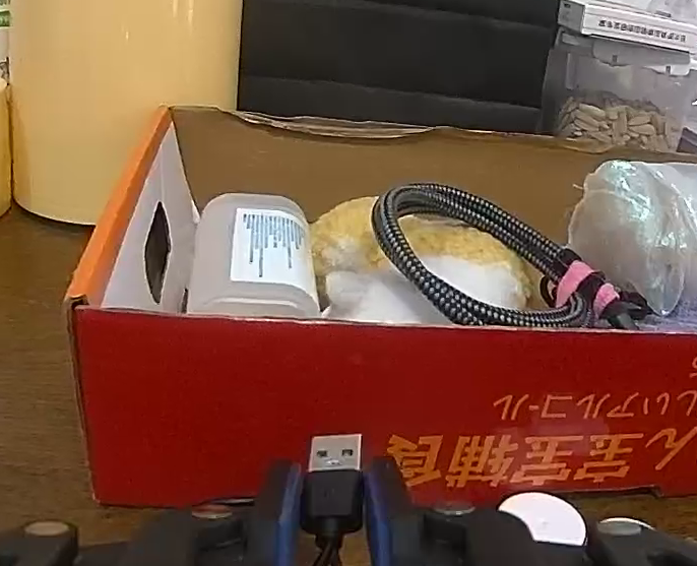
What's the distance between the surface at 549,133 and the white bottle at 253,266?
About 40.3 cm.
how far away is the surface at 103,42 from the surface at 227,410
Straight line: 24.9 cm.
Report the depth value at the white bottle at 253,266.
The camera is 23.3 cm from the white bottle at 253,266.
